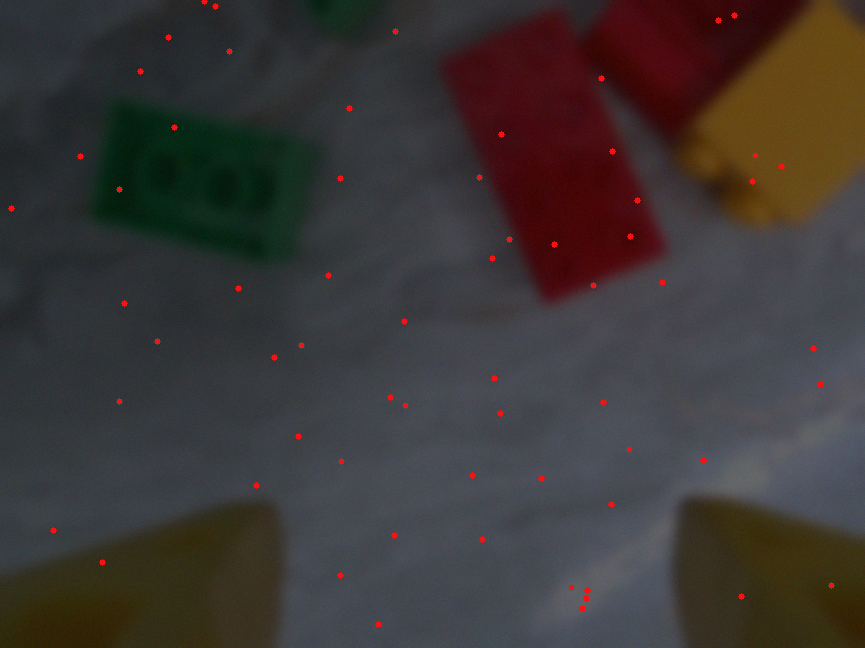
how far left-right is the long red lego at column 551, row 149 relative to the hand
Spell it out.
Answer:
eighteen millimetres right
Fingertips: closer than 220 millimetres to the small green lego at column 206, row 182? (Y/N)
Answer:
Y
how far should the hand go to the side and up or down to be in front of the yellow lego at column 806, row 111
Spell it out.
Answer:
seventy millimetres right, then twenty-eight millimetres up
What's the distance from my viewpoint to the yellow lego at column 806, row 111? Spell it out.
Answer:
one hundred sixty-four millimetres
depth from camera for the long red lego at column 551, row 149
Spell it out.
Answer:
one hundred eighty-three millimetres
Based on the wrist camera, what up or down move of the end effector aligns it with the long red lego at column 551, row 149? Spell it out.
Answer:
fourteen millimetres up
